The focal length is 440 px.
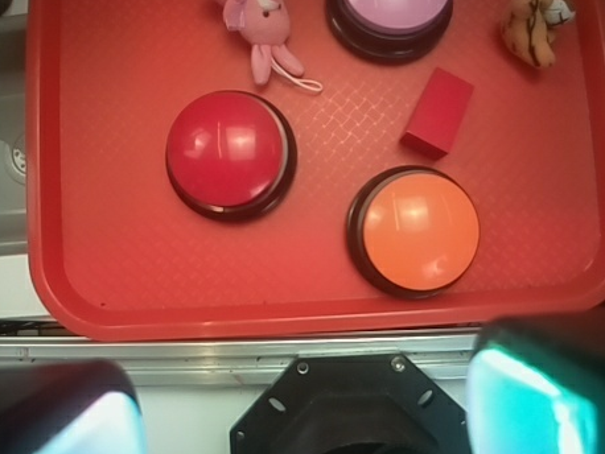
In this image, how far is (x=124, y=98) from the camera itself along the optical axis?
0.31m

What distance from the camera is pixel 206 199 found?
281mm

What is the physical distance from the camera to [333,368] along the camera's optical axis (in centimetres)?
27.0

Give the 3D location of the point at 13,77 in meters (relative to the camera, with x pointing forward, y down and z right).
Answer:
(0.308, -0.110, -0.211)

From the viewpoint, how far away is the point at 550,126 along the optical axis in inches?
11.87

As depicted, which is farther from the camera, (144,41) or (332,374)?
(144,41)

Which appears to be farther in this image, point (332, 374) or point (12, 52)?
point (12, 52)

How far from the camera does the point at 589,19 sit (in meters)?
0.30

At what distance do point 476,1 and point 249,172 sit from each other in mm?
209

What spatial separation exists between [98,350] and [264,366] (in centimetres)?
11.4

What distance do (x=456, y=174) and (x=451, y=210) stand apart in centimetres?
4.6

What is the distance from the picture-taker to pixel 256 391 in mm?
289

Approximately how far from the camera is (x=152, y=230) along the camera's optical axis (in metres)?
0.30

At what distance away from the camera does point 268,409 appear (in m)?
0.26

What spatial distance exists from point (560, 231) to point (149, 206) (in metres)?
0.29

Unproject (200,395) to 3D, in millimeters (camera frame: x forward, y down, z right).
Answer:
(289, 113, -69)

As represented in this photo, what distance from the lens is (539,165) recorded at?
30.0 cm

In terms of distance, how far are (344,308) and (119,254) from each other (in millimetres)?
158

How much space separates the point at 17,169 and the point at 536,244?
0.37 metres

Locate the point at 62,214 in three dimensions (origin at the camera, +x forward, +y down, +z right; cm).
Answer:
(30.1, -0.9, -16.7)
